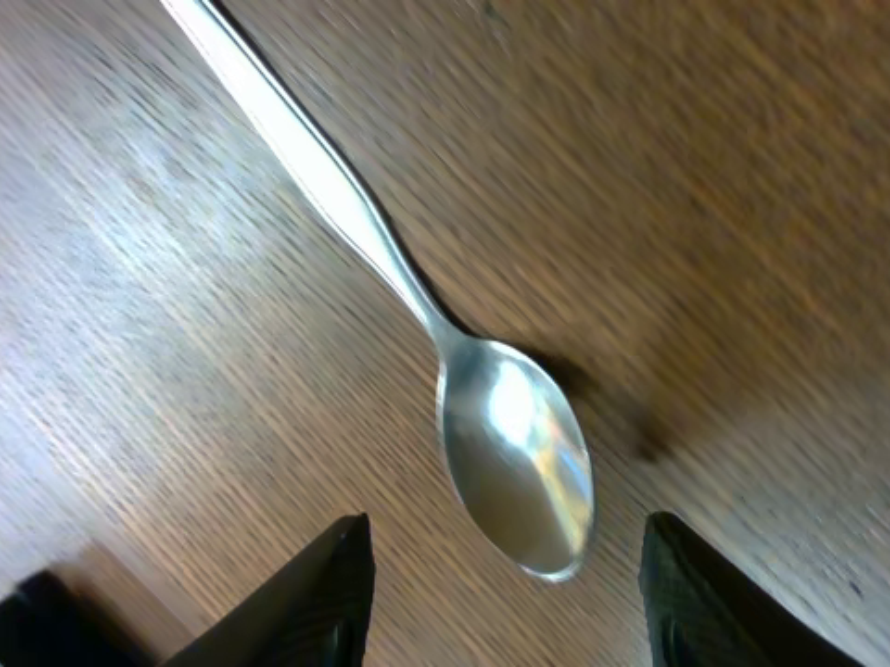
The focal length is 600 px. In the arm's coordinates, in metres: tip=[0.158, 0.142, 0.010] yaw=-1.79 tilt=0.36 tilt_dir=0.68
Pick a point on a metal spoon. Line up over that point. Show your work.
Metal spoon: pixel (510, 445)
Spot straight below the gripper: (528, 507)
Offset right in the picture ~ -0.003 m
Offset up in the picture ~ 0.011 m
Picture right, in the arm's axes = (cos(yaw), sin(yaw)) = (cos(-1.79), sin(-1.79)) = (-0.217, -0.976)
Picture up, in the arm's axes = (-sin(yaw), cos(yaw)) = (0.976, -0.217)
Move = offset right * picture right + offset up * picture up = -0.003 * (-0.217, -0.976) + 0.011 * (0.976, -0.217) = (0.011, 0.001) m
Goal = tip + move = (0.158, 0.142) + (0.011, 0.001) = (0.169, 0.143) m
Length of the move = sqrt(0.011**2 + 0.001**2) = 0.011 m
Lined up already (within 0.02 m)? 0.011 < 0.02, so yes
